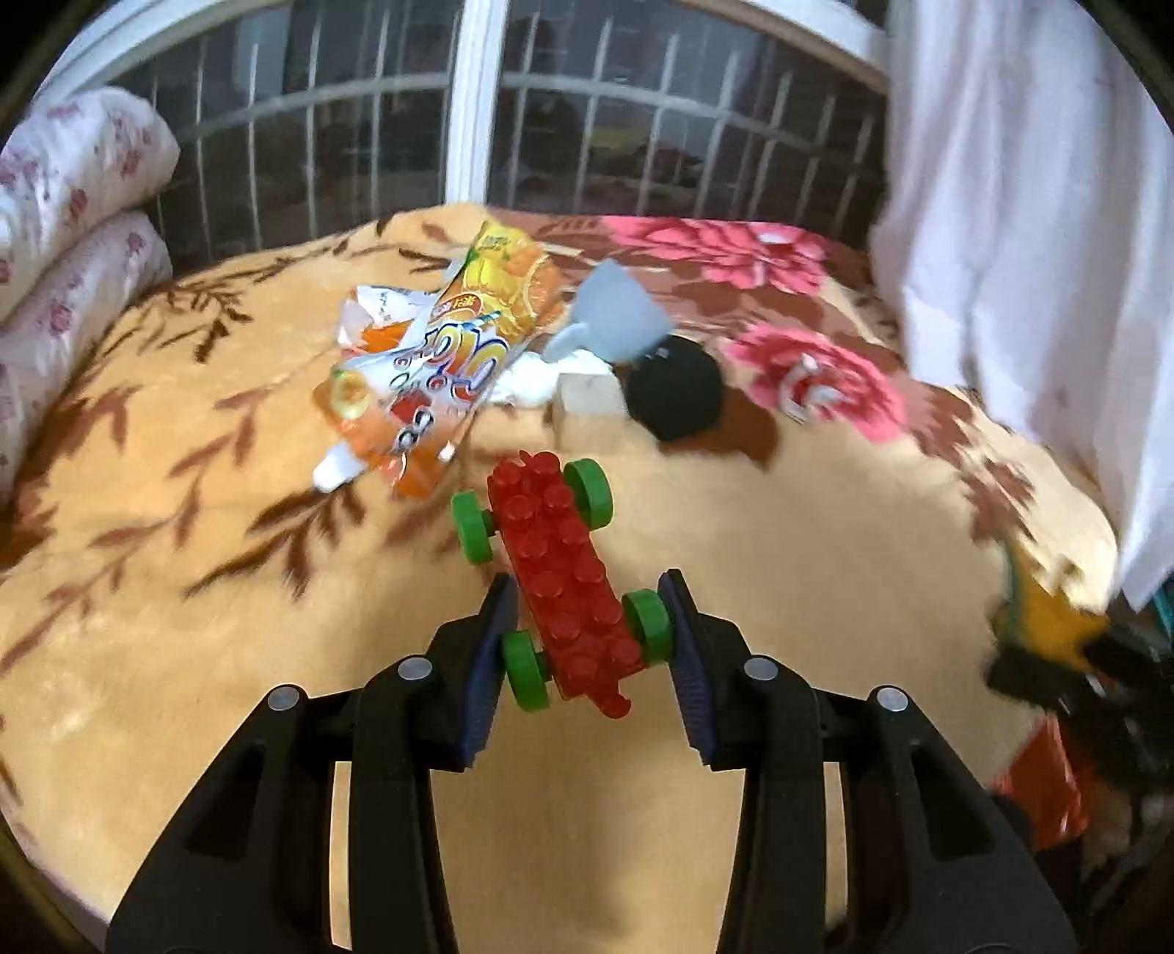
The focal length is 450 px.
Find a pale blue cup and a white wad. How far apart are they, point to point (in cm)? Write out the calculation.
Pale blue cup: pixel (617, 320), depth ≈ 25.4 cm
White wad: pixel (533, 379), depth ≈ 25.5 cm
Difference in the image plane ≈ 6.0 cm
Depth difference = 25.5 − 25.4 = 0.1 cm
Distance = √(difference in the image plane² + depth difference²) = √(6.0² + 0.1²) = 6.0 cm
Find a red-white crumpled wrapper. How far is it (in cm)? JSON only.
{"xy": [804, 386], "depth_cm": 34.0}
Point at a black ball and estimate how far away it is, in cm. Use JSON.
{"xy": [676, 393], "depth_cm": 26.7}
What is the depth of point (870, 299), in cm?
56.4
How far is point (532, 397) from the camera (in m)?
0.26
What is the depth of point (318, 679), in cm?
12.7
